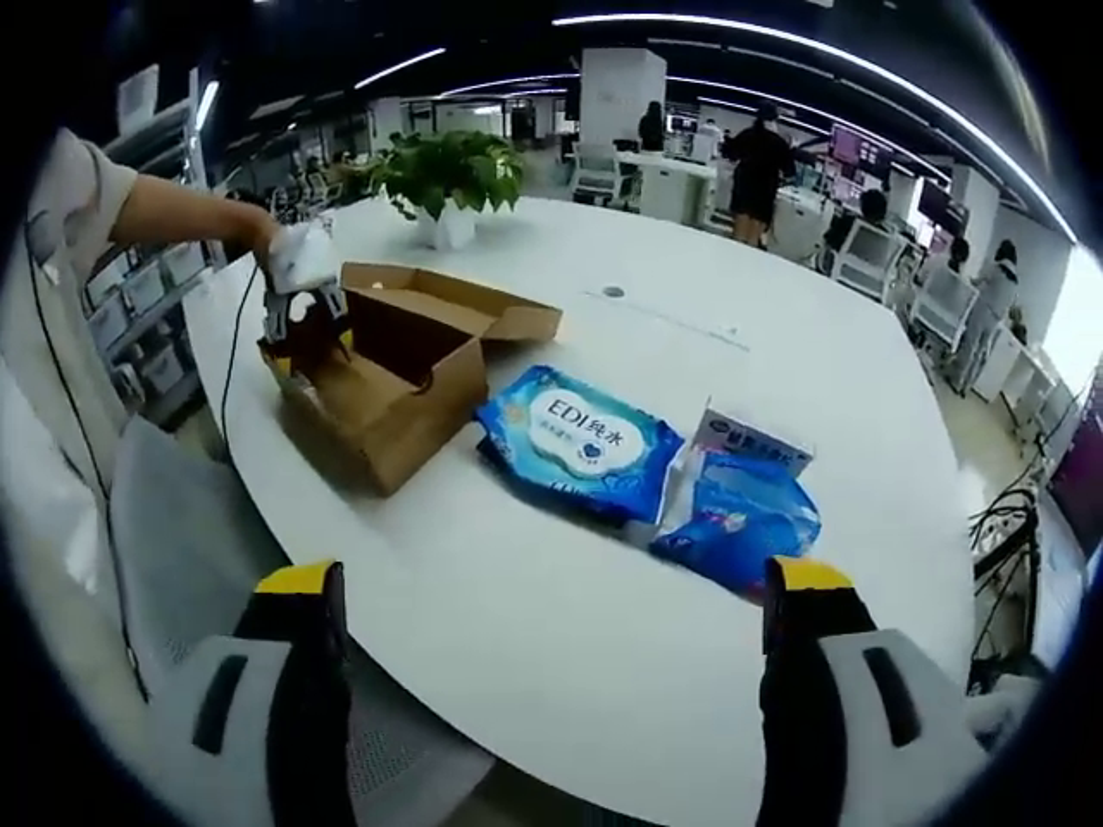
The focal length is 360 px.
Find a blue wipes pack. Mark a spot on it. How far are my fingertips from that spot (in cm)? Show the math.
Where the fingertips would meet: pixel (582, 555), depth ≈ 12.8 cm
Blue wipes pack: pixel (560, 435), depth ≈ 32.2 cm
Ahead = object depth - fingertip depth = 32.2 - 12.8 = 19.4 cm
Right of the fingertips ≈ -0.4 cm
Down from the fingertips ≈ -3.0 cm
Straight-line distance = √(ahead² + right² + down²) = √(19.4² + (-0.4)² + (-3.0)²) = 19.6 cm
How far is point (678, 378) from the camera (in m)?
0.437
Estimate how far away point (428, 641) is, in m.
0.220
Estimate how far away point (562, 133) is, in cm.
455.6
